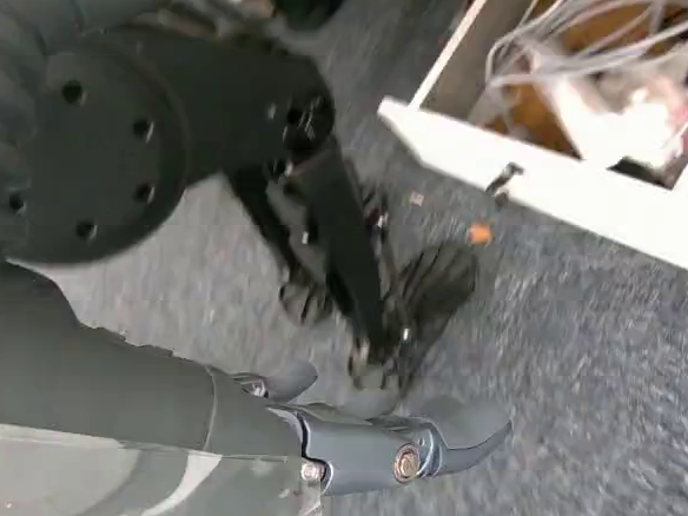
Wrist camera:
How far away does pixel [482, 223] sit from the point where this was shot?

66.0 centimetres.

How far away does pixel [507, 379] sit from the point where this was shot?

57.5 centimetres.

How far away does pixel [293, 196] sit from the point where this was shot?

41.5 centimetres.

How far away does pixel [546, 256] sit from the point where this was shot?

60.0 centimetres.

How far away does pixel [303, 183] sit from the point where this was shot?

39.7 centimetres.

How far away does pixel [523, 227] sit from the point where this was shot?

62.8 centimetres.

